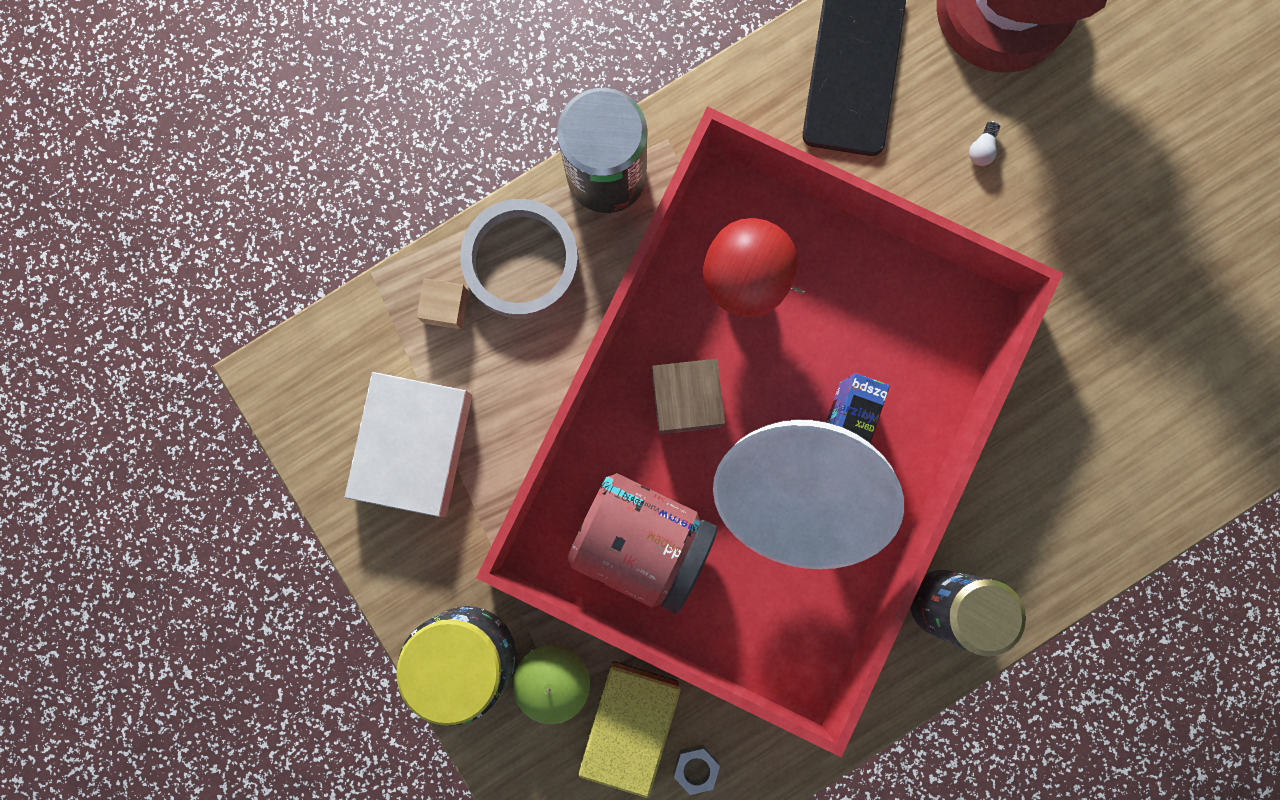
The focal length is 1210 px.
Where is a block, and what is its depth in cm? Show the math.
Location: (688, 396)
Endpoints: (684, 362), (692, 430)
Span in the image = √((692 - 684)² + (430 - 362)²) = 68 px
Physical span ≈ 5.3 cm
Distance = focal length × physical span / span in the image = 1210 × 5.3 / 68 = 94.3 cm
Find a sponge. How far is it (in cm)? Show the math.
Location: (630, 729)
Endpoints: (612, 787), (647, 671)
Span in the image = √((647 - 612)² + (787 - 671)²) = 121 px
Physical span ≈ 9.2 cm
Distance = focal length × physical span / span in the image = 1210 × 9.2 / 121 = 92.0 cm
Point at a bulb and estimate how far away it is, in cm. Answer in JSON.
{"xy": [985, 145], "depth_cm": 98.0}
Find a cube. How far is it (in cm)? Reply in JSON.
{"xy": [442, 303], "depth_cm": 95.8}
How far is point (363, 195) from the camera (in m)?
1.929
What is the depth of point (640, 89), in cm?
194.4
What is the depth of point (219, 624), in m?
1.870
